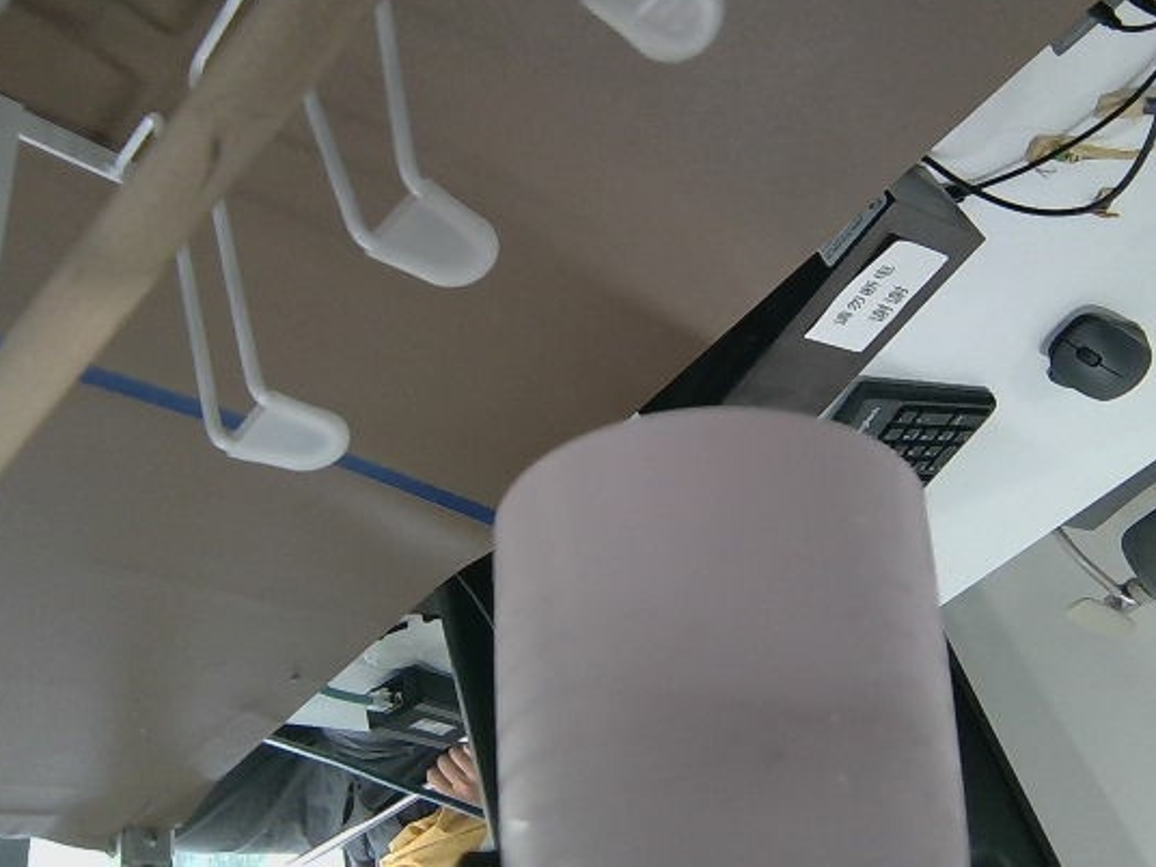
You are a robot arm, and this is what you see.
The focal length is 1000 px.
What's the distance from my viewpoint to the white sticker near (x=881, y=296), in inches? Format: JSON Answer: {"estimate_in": 22.5}
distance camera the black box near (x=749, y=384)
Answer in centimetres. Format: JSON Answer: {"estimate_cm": 59.3}
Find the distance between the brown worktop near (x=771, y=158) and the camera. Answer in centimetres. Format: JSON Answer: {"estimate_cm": 42.7}
